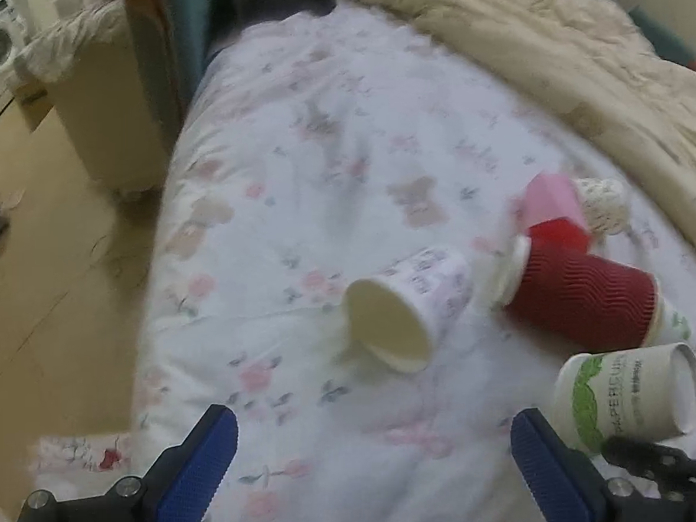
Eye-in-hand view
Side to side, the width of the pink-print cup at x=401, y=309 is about 5.8 centimetres.
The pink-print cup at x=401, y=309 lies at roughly 20.7 centimetres from the camera.
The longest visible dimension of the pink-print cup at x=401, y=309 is 8.5 centimetres.
